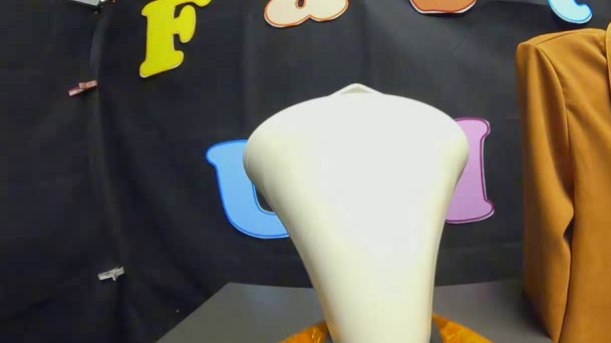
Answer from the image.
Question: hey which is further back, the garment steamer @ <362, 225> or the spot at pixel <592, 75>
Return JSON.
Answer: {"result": "spot at pixel <592, 75>"}

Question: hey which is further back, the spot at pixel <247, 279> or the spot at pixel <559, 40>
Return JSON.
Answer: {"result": "spot at pixel <247, 279>"}

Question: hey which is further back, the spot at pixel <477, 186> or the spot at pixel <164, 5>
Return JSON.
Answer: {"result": "spot at pixel <164, 5>"}

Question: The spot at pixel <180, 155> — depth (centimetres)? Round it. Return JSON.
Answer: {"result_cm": 95}

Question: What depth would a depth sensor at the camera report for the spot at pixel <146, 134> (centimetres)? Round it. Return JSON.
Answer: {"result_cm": 96}

